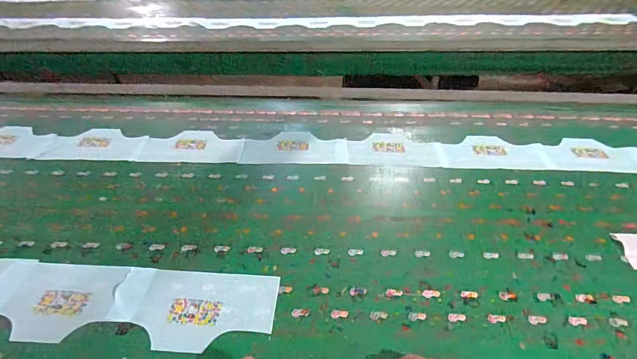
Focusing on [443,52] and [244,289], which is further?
[443,52]

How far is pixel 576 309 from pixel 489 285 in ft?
0.529

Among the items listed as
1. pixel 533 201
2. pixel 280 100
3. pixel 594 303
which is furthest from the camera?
pixel 280 100

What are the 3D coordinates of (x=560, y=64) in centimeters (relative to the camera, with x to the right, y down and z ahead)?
(127.1, -60.3, 188.4)

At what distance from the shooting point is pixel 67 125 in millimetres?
1220

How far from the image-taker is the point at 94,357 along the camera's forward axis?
0.639 m

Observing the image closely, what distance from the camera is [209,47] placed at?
69.91 inches

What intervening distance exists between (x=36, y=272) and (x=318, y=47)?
1.493 m

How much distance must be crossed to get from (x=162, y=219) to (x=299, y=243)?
0.346 meters

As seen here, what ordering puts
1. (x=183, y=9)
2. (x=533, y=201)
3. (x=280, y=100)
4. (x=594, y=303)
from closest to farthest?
1. (x=594, y=303)
2. (x=533, y=201)
3. (x=280, y=100)
4. (x=183, y=9)

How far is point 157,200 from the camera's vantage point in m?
0.931

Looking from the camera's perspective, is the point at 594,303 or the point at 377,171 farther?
the point at 377,171

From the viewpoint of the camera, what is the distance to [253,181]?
0.992 metres

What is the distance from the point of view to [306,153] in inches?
42.78

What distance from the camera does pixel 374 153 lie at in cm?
108.2

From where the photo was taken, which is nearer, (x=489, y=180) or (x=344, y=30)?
(x=489, y=180)

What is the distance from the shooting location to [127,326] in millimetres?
685

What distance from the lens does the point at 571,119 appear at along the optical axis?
1.218 m

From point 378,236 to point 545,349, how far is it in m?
0.375

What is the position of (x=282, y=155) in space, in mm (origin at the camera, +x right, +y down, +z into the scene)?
(-111, -72, 1090)

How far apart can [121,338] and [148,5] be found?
221.5 cm

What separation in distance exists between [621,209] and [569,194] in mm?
115

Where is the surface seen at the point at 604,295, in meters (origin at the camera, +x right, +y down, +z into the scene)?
(0.576, 0.234, 0.721)
